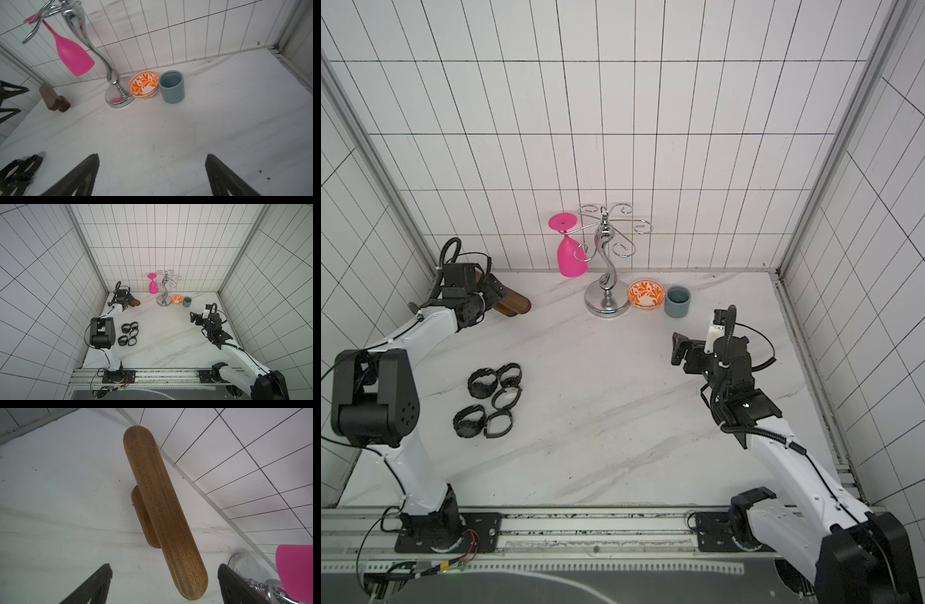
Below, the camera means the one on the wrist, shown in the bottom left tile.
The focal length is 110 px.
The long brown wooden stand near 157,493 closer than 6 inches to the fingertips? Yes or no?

yes

